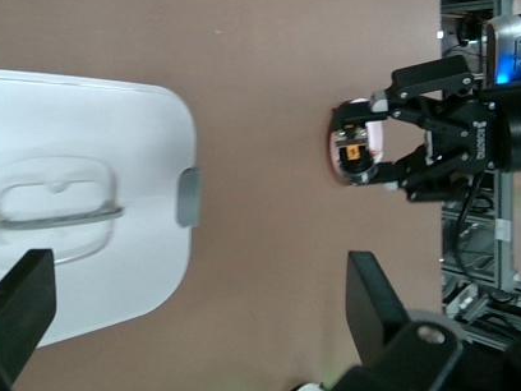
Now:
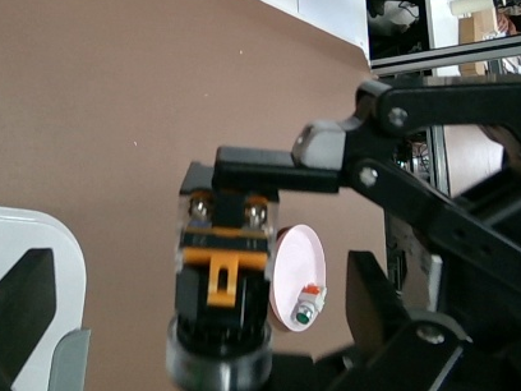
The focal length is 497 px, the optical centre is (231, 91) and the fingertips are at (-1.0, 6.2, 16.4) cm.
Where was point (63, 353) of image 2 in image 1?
[184, 182]
